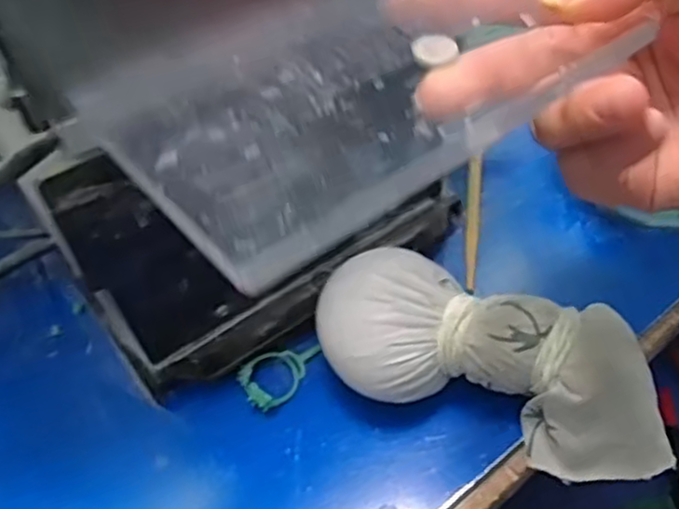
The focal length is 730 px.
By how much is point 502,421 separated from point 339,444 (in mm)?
66

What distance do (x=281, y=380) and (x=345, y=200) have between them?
17.0 centimetres

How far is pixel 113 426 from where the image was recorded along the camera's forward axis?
31.4cm

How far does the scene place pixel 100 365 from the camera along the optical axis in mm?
333

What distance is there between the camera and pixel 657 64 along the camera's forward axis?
208mm

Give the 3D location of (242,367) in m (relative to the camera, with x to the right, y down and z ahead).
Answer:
(-0.037, 0.046, 0.312)

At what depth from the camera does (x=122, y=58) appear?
7.81 inches

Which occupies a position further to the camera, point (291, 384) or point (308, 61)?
point (291, 384)

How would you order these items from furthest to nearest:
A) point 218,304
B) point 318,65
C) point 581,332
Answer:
point 218,304
point 581,332
point 318,65

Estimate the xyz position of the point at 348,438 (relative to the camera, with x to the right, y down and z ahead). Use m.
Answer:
(0.005, 0.073, 0.298)

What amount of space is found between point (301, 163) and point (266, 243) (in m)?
0.020

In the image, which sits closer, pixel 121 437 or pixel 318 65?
pixel 318 65

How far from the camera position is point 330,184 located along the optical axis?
0.514ft

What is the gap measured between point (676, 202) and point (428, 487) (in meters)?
0.146

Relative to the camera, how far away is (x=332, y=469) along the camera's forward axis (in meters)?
0.291

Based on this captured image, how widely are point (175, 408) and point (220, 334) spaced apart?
0.034m

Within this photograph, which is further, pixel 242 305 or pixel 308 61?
pixel 242 305

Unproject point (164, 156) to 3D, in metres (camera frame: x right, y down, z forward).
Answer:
(-0.037, -0.022, 0.172)

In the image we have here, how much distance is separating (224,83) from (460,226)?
19.1 centimetres

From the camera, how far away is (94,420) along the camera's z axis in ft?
1.040

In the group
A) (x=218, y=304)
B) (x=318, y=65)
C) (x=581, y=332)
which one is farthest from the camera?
(x=218, y=304)

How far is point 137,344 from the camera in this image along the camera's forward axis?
308 mm

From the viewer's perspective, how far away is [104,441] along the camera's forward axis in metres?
0.310
